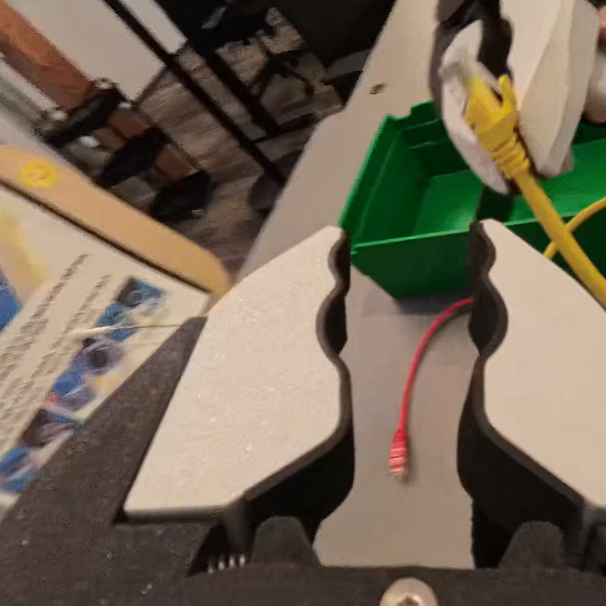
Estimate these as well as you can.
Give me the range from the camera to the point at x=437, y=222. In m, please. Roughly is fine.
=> 0.56 m
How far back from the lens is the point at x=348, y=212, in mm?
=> 509 mm
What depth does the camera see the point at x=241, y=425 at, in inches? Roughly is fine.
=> 3 in
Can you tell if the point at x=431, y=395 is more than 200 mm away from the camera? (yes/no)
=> yes
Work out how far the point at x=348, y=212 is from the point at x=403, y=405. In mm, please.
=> 201 mm
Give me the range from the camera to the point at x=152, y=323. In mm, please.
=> 456 mm
